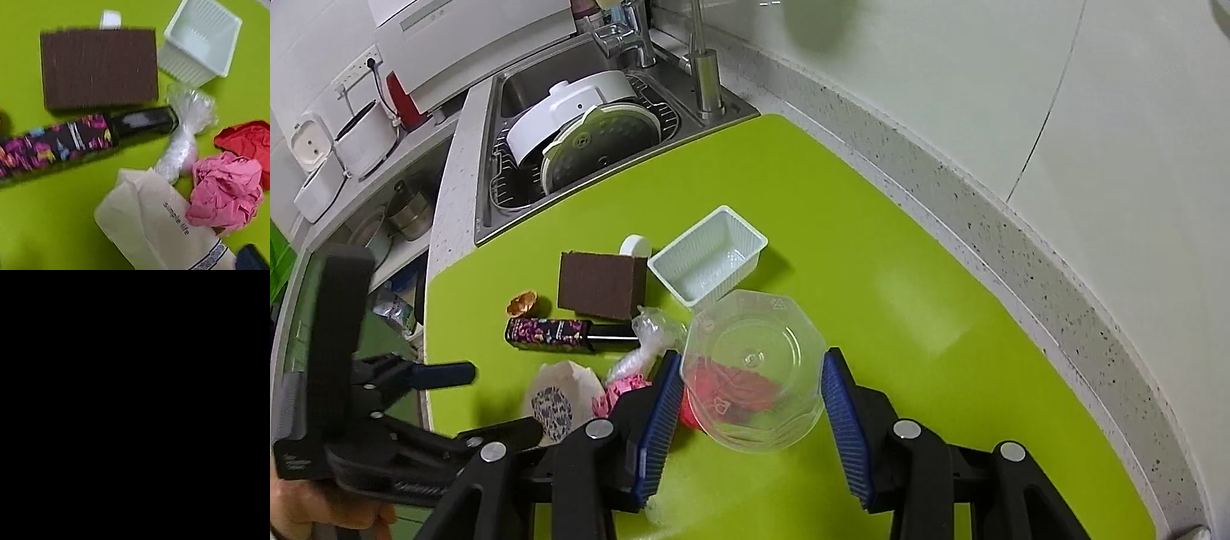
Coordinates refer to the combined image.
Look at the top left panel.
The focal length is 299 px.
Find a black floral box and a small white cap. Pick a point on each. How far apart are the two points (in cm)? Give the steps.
Black floral box: at (60, 148), depth ≈ 15.7 cm
Small white cap: at (111, 19), depth ≈ 18.9 cm
Difference in the image plane ≈ 9.7 cm
Depth difference = 18.9 - 15.7 = 3.2 cm
Distance = √(difference in the image plane² + depth difference²) = √(9.7² + 3.2²) = 10.2 cm
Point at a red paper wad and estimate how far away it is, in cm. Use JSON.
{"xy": [264, 146], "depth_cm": 17.9}
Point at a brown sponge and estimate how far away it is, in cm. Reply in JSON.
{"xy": [98, 68], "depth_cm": 16.9}
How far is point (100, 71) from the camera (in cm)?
17.0
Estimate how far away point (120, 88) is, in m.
0.176
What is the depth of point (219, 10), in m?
0.217
